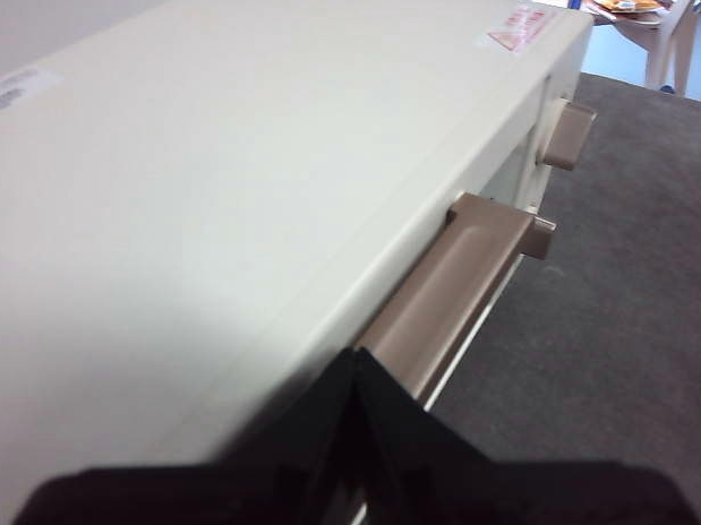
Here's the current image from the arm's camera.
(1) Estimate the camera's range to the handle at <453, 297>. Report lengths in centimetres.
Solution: 15.5
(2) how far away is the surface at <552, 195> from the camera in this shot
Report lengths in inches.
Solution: 18.6
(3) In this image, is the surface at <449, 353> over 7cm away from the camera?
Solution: Yes
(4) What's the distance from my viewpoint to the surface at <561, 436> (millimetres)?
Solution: 319
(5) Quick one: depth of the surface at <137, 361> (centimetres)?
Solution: 12.9
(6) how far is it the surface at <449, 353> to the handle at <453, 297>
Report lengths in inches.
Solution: 0.7
